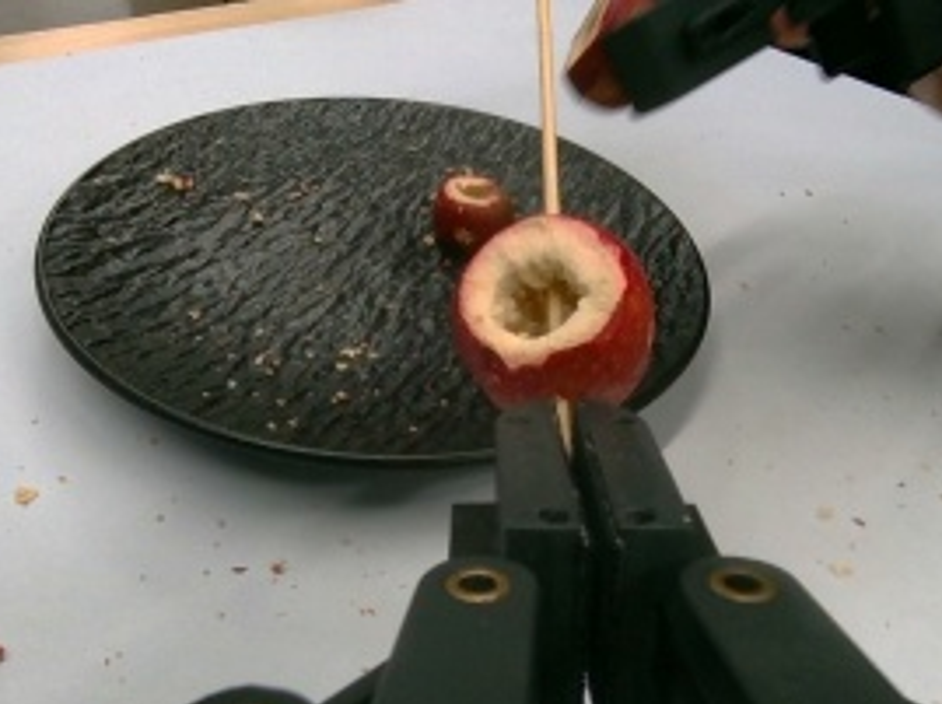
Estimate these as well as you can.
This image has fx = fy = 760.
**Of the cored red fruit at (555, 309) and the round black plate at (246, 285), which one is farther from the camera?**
the round black plate

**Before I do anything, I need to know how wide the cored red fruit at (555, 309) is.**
~25 mm

